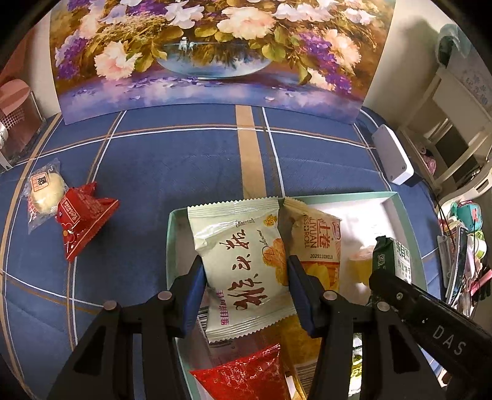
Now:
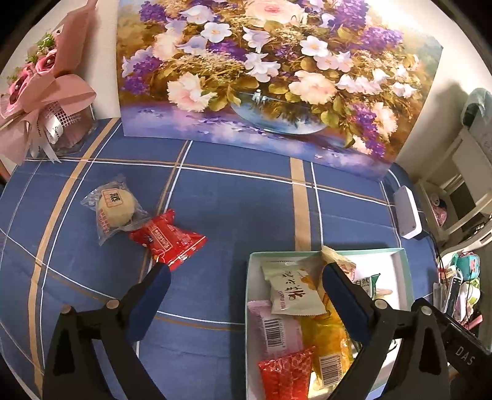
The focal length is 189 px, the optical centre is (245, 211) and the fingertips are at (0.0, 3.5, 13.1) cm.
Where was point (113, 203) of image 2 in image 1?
[40, 187]
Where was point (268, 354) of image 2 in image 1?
[212, 357]
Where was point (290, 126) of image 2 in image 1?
[227, 69]
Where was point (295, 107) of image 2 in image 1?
[229, 46]
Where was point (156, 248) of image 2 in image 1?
[65, 222]
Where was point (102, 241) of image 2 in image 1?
[30, 228]
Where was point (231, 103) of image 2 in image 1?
[157, 59]
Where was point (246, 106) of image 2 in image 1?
[174, 58]
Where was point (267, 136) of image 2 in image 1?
[203, 85]
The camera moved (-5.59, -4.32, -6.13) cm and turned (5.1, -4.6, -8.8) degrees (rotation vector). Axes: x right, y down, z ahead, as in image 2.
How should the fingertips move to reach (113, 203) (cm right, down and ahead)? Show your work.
In image 1: (40, 187)
Lens distortion: too large to triangulate
Depth ≈ 20.4 cm
Right of the camera ≈ -17.2 cm
Down from the camera ≈ -1.0 cm
Offset = (right, down, depth) - fingertips = (-17.2, -1.0, 20.4) - (0.0, 3.5, 13.1) = (-17.2, -4.5, 7.3) cm
Would the fingertips close on that exact spot? no
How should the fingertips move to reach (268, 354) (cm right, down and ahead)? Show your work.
In image 1: (212, 357)
Lens distortion: too large to triangulate
Depth ≈ 15.7 cm
Right of the camera ≈ 2.4 cm
Down from the camera ≈ 15.1 cm
Offset = (right, down, depth) - fingertips = (2.4, 15.1, 15.7) - (0.0, 3.5, 13.1) = (2.4, 11.6, 2.6) cm
Would the fingertips close on that exact spot? no
